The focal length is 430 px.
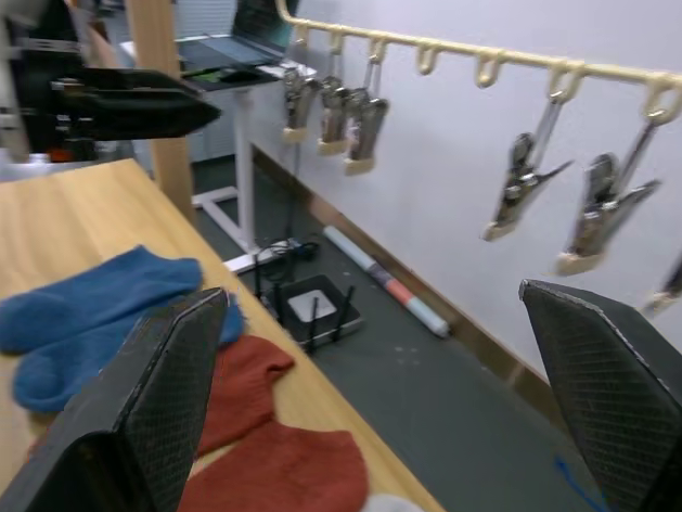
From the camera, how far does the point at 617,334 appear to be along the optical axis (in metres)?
0.071

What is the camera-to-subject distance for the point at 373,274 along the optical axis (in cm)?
135.8

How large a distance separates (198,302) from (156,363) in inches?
0.89

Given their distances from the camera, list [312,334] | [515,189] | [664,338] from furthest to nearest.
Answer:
1. [312,334]
2. [515,189]
3. [664,338]

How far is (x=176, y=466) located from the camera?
7.3 cm

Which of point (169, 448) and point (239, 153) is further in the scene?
point (239, 153)

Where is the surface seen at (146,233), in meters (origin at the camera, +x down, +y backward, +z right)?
(-0.026, -0.489, -0.226)

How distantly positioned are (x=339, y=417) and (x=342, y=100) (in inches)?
8.79

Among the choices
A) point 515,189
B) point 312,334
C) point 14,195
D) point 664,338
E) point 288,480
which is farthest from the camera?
point 312,334

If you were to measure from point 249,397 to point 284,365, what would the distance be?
40 millimetres

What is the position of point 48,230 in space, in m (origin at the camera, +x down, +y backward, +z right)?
(-0.030, -0.483, -0.338)

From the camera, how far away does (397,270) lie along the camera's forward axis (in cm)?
136.0

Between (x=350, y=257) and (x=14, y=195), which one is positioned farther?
(x=350, y=257)

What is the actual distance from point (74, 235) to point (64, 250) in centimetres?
2.7

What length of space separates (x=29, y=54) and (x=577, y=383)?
0.277 meters

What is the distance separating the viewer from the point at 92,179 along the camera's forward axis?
581 mm

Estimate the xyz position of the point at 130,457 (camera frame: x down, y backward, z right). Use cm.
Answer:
(2.9, -6.0, -3.0)

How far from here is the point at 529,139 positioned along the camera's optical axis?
179 mm

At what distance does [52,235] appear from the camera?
18.77 inches

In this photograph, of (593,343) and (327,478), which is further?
(327,478)

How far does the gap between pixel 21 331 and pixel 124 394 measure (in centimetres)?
37.4

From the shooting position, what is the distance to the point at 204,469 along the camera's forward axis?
277 mm

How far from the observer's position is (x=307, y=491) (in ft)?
0.881
